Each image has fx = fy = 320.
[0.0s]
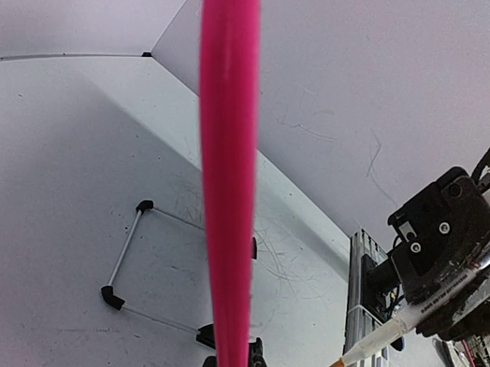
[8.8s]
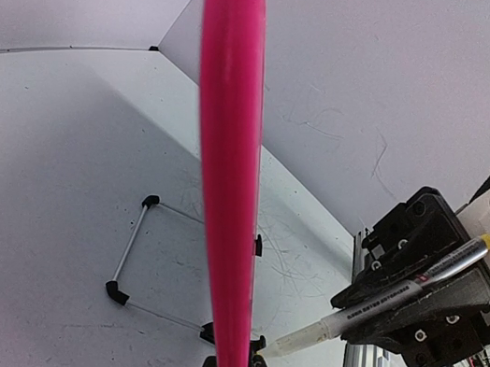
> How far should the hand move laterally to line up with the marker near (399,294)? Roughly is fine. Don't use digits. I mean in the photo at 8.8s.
Seven centimetres to the right
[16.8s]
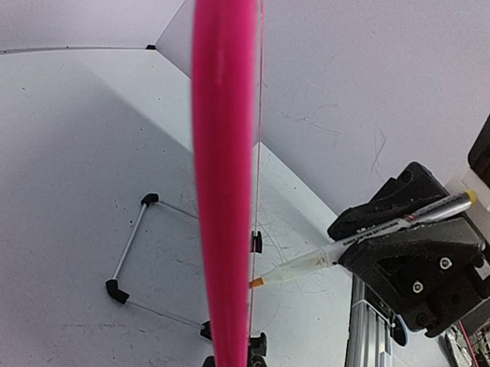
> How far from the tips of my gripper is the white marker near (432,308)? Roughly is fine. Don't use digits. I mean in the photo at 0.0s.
Eight centimetres
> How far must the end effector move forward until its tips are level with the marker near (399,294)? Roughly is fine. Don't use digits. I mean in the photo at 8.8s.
Three centimetres
